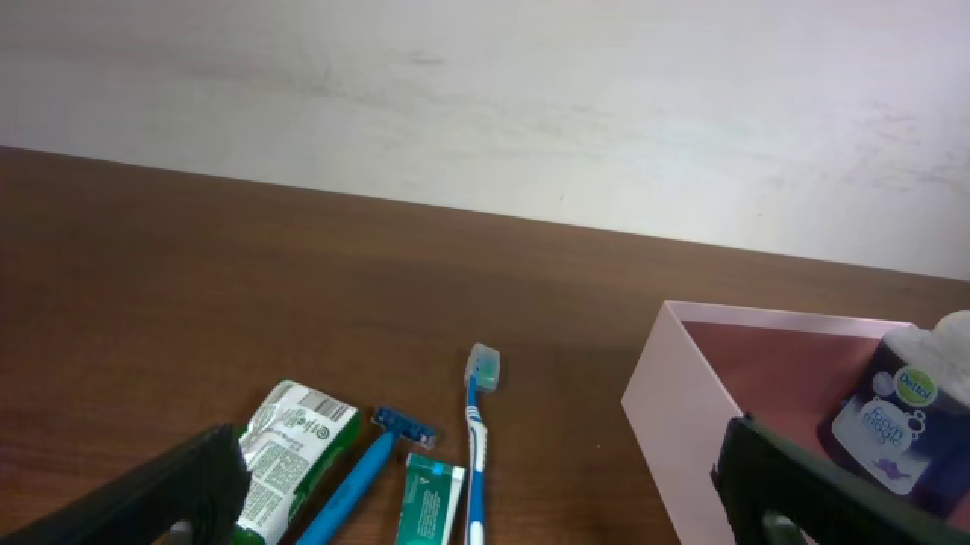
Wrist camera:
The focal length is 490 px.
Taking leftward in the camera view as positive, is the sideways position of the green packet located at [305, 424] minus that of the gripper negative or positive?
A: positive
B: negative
A: positive
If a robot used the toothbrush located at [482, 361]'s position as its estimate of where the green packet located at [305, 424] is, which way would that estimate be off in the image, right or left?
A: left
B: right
B: right
